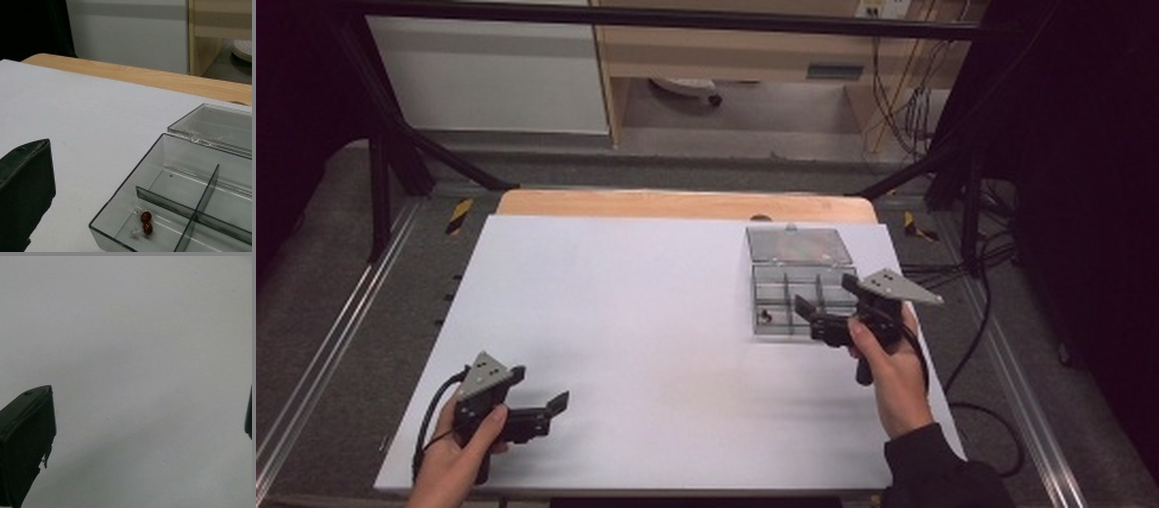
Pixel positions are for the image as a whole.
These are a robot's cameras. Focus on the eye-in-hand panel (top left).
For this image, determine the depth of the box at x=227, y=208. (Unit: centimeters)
Approximately 23.1 cm
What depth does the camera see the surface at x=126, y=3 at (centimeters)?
Approximately 143.8 cm
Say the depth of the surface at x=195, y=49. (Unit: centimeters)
Approximately 142.6 cm
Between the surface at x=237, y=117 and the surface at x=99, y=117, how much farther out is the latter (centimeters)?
Approximately 5.8 cm
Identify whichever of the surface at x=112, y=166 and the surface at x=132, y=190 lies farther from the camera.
The surface at x=112, y=166
